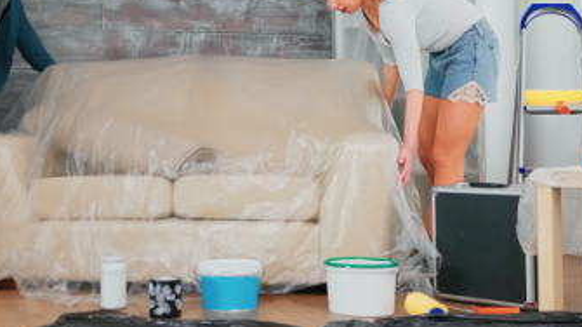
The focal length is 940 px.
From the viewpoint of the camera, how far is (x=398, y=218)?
2.82 metres

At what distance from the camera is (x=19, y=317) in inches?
94.6

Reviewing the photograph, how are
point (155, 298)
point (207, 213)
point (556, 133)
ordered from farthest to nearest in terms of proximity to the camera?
point (556, 133)
point (207, 213)
point (155, 298)

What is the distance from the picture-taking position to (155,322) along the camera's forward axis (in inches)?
87.1

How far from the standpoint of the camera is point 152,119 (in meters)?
2.95

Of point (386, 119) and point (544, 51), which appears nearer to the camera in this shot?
point (386, 119)

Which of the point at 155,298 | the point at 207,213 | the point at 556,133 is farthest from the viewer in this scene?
the point at 556,133

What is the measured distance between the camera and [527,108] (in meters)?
3.01

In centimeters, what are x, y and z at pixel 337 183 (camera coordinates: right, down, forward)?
(14, 6, 281)

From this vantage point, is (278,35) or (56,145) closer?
(56,145)

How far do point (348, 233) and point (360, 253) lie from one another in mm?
66

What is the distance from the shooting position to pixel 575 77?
3.61 m

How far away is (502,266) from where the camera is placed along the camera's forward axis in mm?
2674

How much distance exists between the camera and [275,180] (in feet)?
9.33

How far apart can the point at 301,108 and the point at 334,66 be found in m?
0.30

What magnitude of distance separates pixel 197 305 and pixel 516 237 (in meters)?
0.90

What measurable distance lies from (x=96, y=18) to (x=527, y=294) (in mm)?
2085

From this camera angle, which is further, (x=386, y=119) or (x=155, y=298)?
(x=386, y=119)

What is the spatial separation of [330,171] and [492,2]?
131 cm

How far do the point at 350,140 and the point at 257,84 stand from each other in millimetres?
417

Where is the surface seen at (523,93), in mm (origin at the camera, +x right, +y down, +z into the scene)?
(772, -236, 3158)

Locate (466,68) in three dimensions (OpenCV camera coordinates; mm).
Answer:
(564, -307, 3049)

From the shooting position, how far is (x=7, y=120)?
10.5 feet
